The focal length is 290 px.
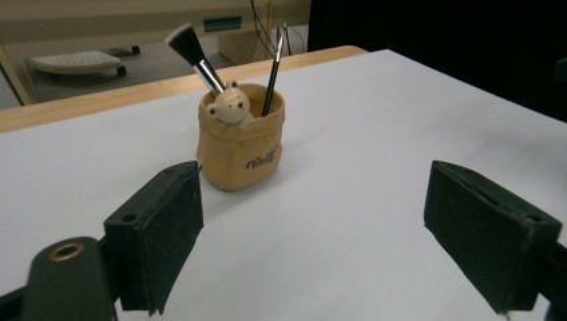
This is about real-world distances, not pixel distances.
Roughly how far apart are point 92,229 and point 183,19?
1384mm

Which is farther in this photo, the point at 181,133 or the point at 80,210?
the point at 181,133

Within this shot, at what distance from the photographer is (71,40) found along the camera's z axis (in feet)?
3.784

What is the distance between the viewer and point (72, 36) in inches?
45.21

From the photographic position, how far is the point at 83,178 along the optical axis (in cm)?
27.6

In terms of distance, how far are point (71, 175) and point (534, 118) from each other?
0.647 m

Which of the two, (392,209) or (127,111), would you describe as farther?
(127,111)

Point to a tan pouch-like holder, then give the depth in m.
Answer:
(242,137), 0.243 m

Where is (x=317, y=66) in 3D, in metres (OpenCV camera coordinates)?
(0.064, -0.180, 0.551)

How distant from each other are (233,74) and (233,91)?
0.330 metres

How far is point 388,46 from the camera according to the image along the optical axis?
128.7 centimetres

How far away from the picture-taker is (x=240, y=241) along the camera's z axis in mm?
240

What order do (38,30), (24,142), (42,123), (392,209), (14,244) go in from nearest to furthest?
(14,244)
(392,209)
(24,142)
(42,123)
(38,30)

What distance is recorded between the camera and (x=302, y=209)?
0.899 ft

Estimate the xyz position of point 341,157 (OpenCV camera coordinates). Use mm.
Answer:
(68, -4, 341)

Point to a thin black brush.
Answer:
[274,66]

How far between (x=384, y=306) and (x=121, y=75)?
1.905 meters

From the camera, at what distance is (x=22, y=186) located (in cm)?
26.1

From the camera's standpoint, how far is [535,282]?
65mm
